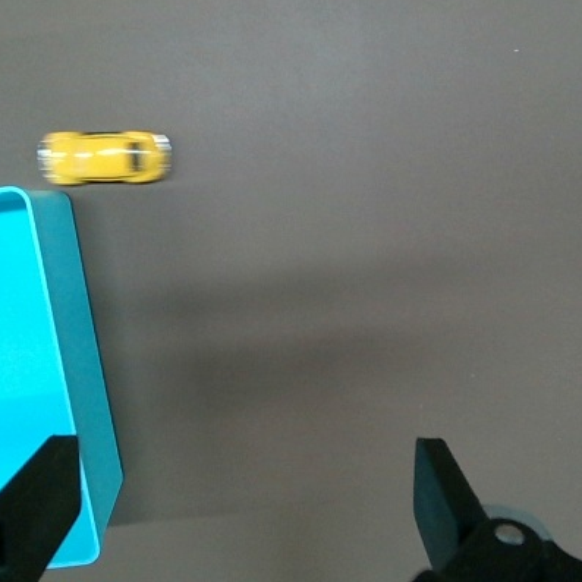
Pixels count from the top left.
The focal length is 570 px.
- is the yellow beetle car thinner than 0.02m across
- No
- How long is the yellow beetle car at its longest point? Answer in metres.
- 0.124m
- I want to know how far the yellow beetle car is from the camera. Answer in metres.
- 0.511m
